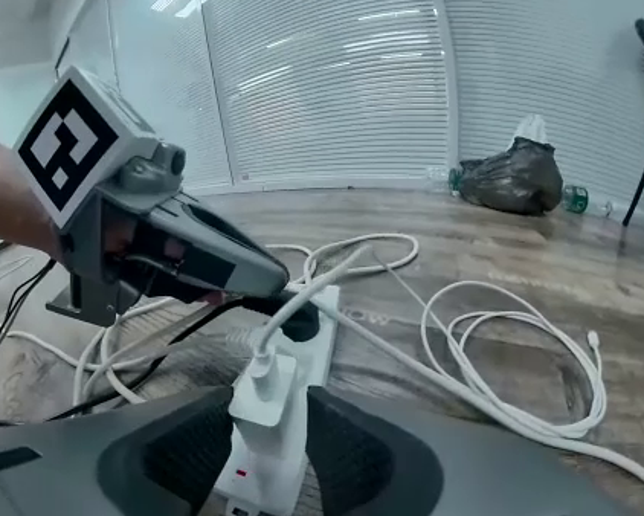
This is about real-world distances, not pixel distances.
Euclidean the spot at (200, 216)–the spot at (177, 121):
161.9 centimeters
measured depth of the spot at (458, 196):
76.0 centimeters
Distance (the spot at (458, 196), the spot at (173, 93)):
169.4 centimeters
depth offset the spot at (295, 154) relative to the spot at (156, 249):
96.7 centimeters
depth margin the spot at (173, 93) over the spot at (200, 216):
98.5 centimeters
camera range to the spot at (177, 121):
122.9 centimeters
